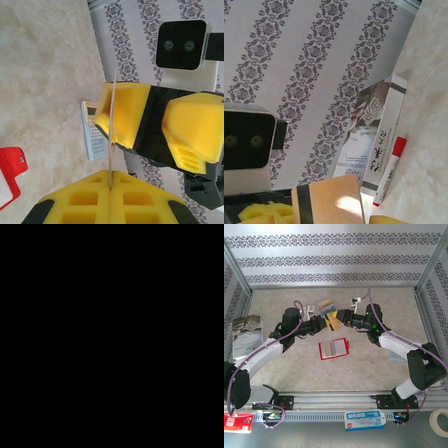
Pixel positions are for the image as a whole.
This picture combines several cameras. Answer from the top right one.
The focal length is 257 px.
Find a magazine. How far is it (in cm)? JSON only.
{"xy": [372, 135], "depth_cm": 55.9}
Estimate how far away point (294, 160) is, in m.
0.722
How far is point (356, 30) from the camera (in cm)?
70.6
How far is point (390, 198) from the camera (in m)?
0.483
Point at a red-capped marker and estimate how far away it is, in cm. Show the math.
Location: (389, 172)
Endpoints: (375, 205), (402, 137)
Span in pixels = √((402 - 375)² + (205 - 137)²) = 73 px
Actual span ≈ 14.6 cm
Depth = focal length × actual span / span in pixels = 257 × 14.6 / 73 = 51.4 cm
